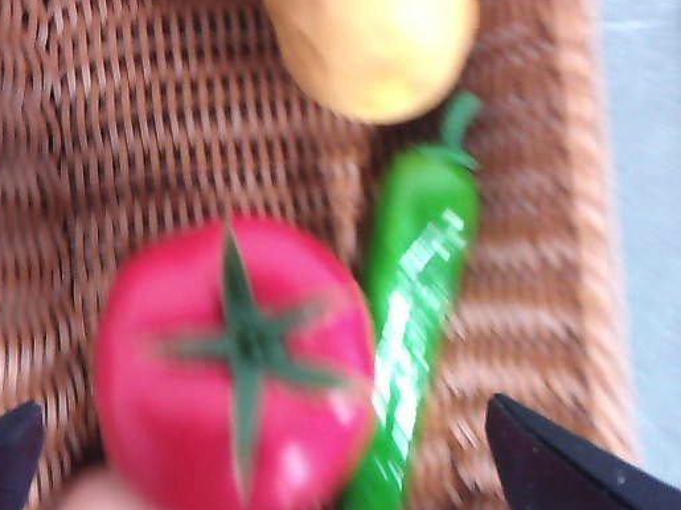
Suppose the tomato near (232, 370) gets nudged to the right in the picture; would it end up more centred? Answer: yes
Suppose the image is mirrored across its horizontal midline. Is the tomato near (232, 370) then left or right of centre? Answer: left
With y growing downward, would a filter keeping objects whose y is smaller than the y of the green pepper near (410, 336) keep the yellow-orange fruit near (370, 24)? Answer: yes
